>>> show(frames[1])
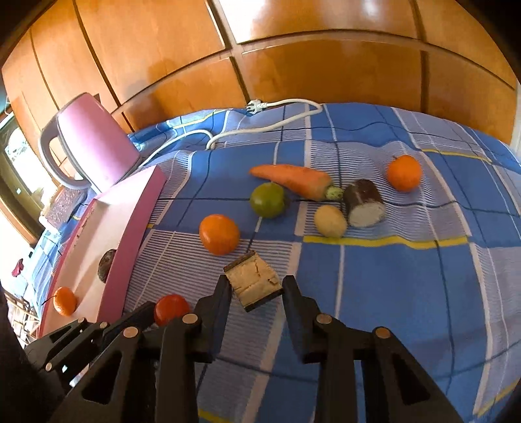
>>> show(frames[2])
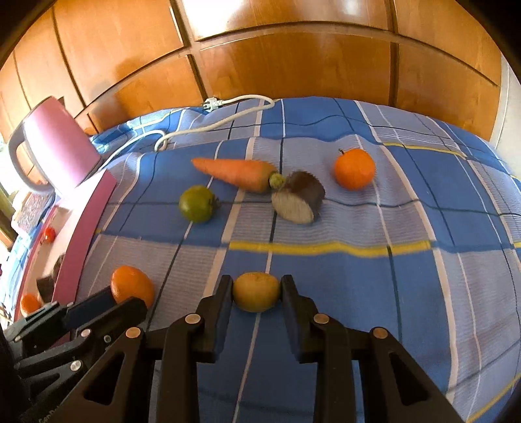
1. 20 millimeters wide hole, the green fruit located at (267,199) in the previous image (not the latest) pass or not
no
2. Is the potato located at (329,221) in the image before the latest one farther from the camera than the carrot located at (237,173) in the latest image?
no
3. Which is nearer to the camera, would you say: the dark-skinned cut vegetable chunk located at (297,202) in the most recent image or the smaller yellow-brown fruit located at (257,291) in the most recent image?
the smaller yellow-brown fruit
